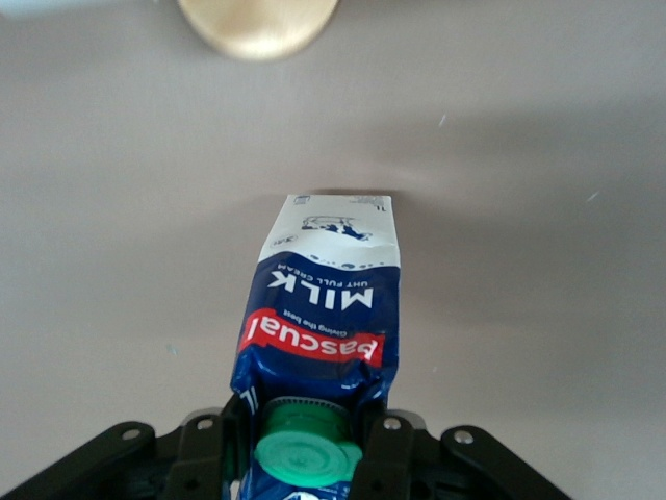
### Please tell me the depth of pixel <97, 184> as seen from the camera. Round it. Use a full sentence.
The distance from the camera to pixel <97, 184> is 34 cm.

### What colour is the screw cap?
The screw cap is green.

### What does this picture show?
A black two-fingered gripper is at a blue, white and red Pascual milk carton over a plain greyish surface, with part of a round gold-coloured object at the top edge.

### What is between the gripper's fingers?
A milk carton

